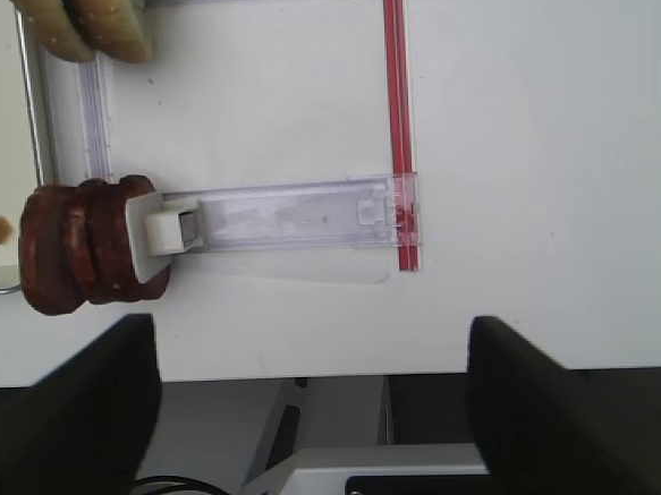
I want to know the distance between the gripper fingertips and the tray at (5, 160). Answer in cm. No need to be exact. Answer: 26 centimeters
